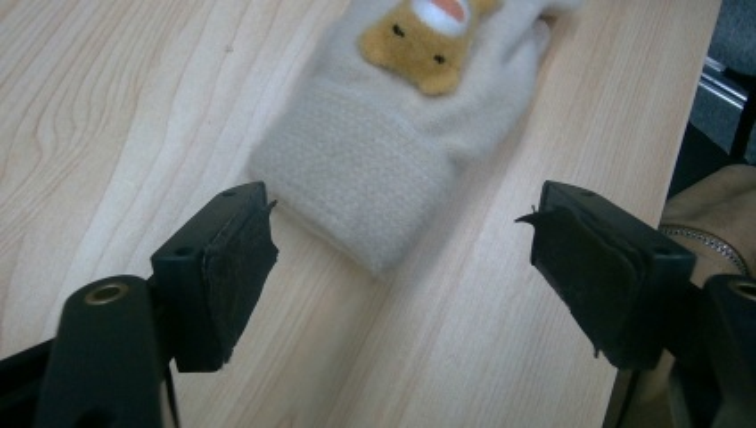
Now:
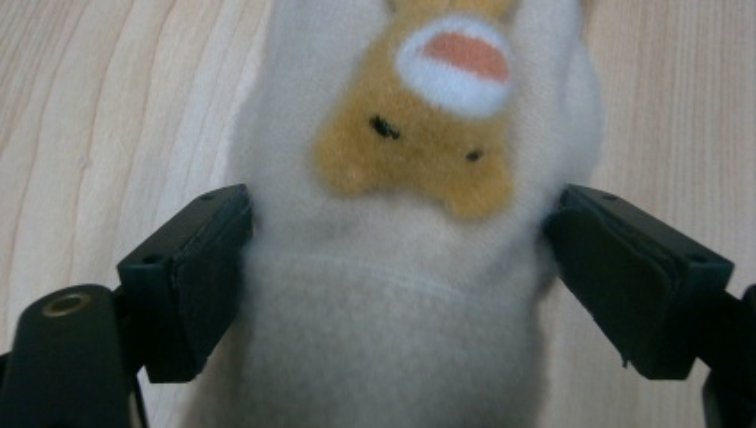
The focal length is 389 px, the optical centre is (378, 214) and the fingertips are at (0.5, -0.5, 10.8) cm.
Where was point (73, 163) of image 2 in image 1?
[221, 47]
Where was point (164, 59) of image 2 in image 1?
[288, 0]
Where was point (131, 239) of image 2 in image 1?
[247, 100]
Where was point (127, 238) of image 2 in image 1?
[245, 99]
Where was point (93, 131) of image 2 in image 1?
[237, 31]
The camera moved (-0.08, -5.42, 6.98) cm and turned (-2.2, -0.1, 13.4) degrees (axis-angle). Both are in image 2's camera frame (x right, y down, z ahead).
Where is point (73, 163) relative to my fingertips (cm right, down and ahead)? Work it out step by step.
Match in image 1: (221, 47)
Lens distortion: small
Corrected for the turn = (221, 47) rotated by (2.2, 0.1, -13.4) degrees = (183, 71)
Shift in x = 183 - 73 = 110 px
Pixels from centre = 183 - 378 = -195 px
Depth = (focal length · move right - pixels from centre · move ahead) / shift = (389 · (-0.08) - (-195) · 6.98) / 110 = (-31.12 - (-1361.1)) / 110 = 1329.98 / 110 = 12.1 cm
Right of the camera = (x - centre x) · depth / focal length = (73 - 378) · 12.1 / 389 = -9.5 cm
Down from the camera = (y - centre y) · depth / focal length = (163 - 214) · 12.1 / 389 = -1.6 cm
Offset = (right, down, depth) - fingertips = (-9.5, -1.6, 12.1) - (0.5, -0.5, 10.8) = (-10.0, -1.1, 1.3) cm
Between the fingers? no
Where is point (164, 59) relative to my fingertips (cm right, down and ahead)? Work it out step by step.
Match in image 1: (288, 0)
Lens distortion: small
Corrected for the turn = (288, 0) rotated by (2.2, 0.1, -13.4) degrees = (237, 8)
Shift in x = 237 - 164 = 73 px
Pixels from centre = 237 - 378 = -141 px
Depth = (focal length · move right - pixels from centre · move ahead) / shift = (389 · (-0.08) - (-141) · 6.98) / 73 = (-31.12 - (-984.18)) / 73 = 953.06 / 73 = 13.1 cm
Right of the camera = (x - centre x) · depth / focal length = (164 - 378) · 13.1 / 389 = -7.2 cm
Down from the camera = (y - centre y) · depth / focal length = (59 - 214) · 13.1 / 389 = -5.2 cm
Offset = (right, down, depth) - fingertips = (-7.2, -5.2, 13.1) - (0.5, -0.5, 10.8) = (-7.7, -4.7, 2.3) cm
Between the fingers? no
